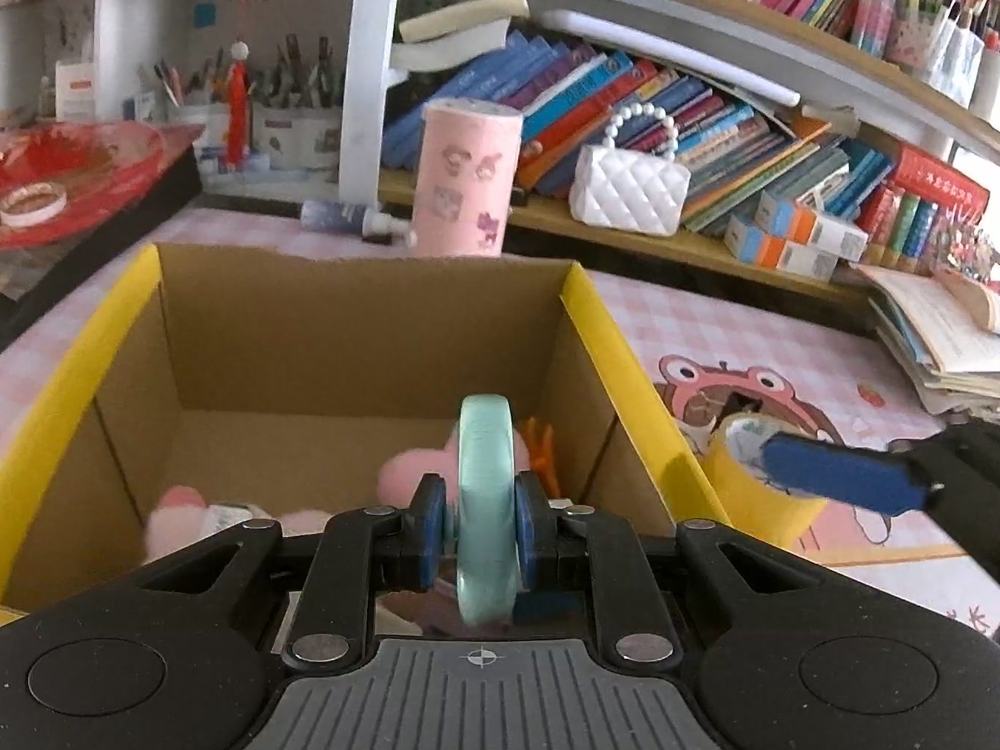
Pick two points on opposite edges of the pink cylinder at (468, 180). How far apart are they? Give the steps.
Real size: about 8.1 cm
Endpoints: (416, 174), (512, 186)
Size in the image = sqrt((512 - 416)^2 + (186 - 174)^2) = 97 px
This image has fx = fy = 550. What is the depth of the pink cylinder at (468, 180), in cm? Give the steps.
Depth = focal length * real size / size in the image = 550 * 8.1 / 97 = 45.9 cm
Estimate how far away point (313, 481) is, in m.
0.292
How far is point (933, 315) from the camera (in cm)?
44.5
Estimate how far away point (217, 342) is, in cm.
28.7
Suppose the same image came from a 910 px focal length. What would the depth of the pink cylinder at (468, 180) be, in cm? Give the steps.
Depth = focal length * real size / size in the image = 910 * 8.1 / 97 = 76.0 cm
